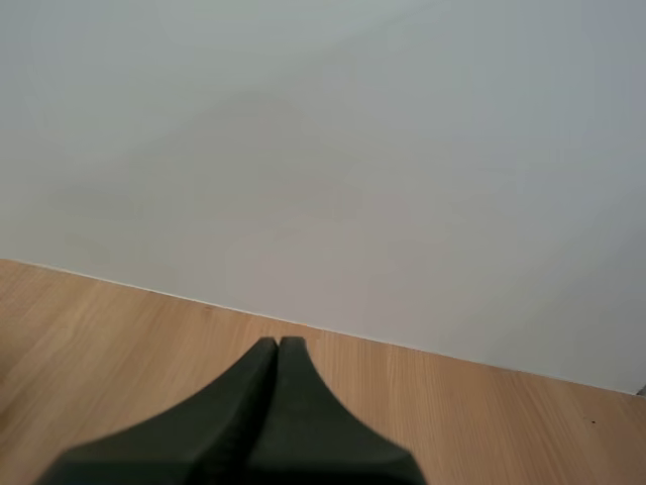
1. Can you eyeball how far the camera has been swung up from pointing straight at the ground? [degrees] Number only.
56
